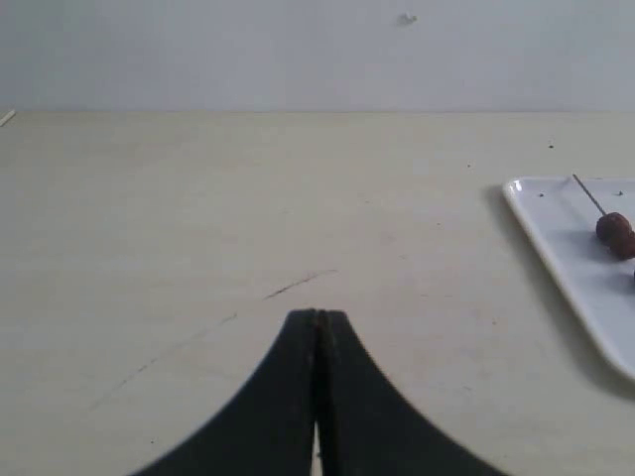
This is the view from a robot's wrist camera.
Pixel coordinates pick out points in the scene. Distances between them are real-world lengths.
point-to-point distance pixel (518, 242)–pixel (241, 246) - 245mm
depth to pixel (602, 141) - 623mm
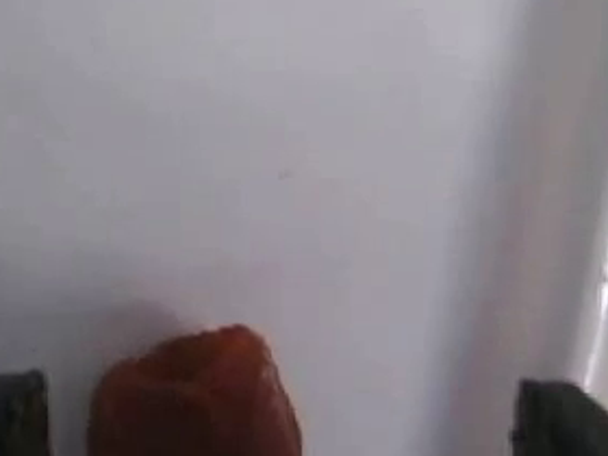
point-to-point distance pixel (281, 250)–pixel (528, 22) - 56mm
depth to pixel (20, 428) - 105mm
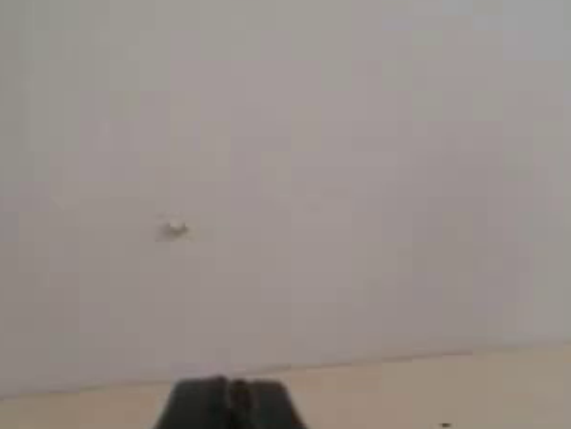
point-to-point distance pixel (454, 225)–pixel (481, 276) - 55mm
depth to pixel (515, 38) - 743mm
